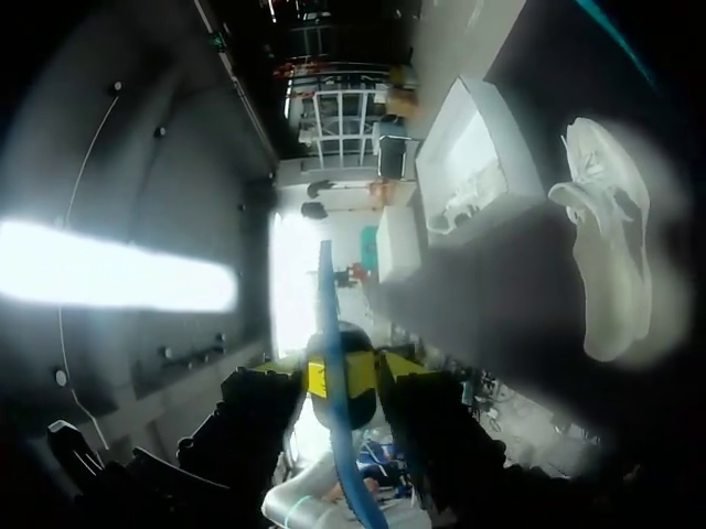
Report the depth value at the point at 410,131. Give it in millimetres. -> 2916 mm
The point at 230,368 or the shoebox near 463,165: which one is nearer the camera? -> the shoebox near 463,165
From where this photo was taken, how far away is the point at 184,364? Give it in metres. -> 2.320 m
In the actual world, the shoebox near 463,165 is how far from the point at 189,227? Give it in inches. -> 128.1 in
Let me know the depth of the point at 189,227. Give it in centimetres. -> 264.0 cm
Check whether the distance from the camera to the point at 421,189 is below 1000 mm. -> yes
